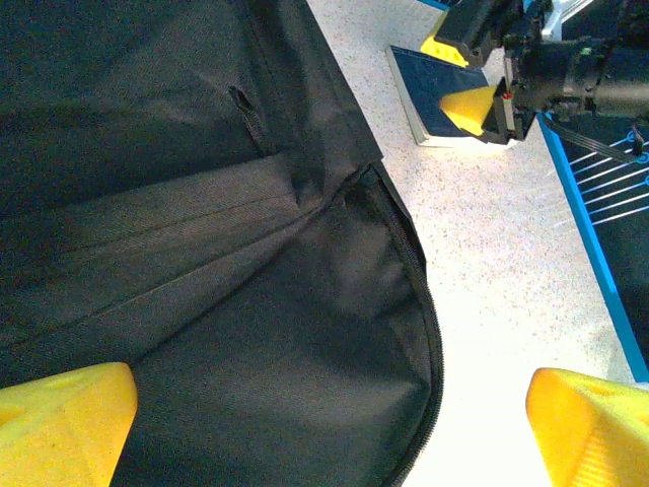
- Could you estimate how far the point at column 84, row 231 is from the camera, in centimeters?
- 18.7 cm
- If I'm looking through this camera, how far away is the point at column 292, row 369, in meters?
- 0.234 m
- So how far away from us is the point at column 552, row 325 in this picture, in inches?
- 19.4 in
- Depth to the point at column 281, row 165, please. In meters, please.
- 0.233 m
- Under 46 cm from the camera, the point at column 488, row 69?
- nope
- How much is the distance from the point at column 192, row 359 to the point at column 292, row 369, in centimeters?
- 5.8 cm
